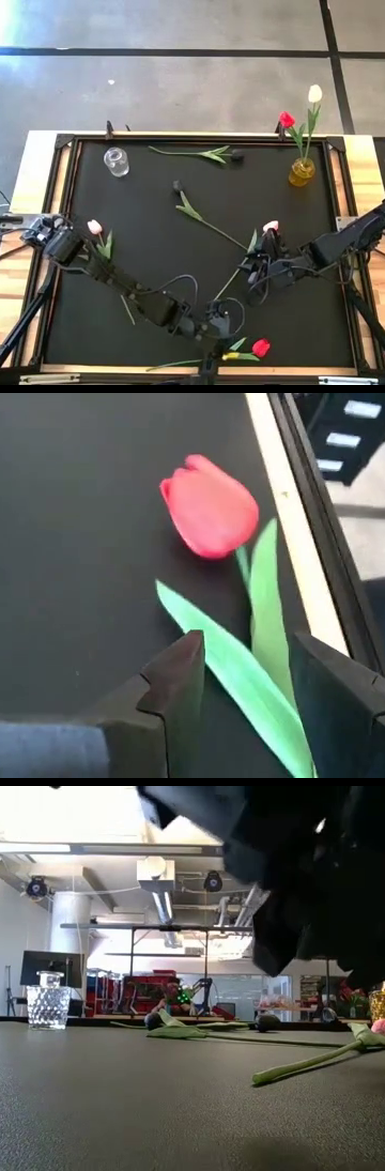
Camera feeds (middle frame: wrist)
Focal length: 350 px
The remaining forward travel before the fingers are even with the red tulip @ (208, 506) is 57 mm.
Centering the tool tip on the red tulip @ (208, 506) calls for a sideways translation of 15 mm left.
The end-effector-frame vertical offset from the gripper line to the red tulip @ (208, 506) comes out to 37 mm up.
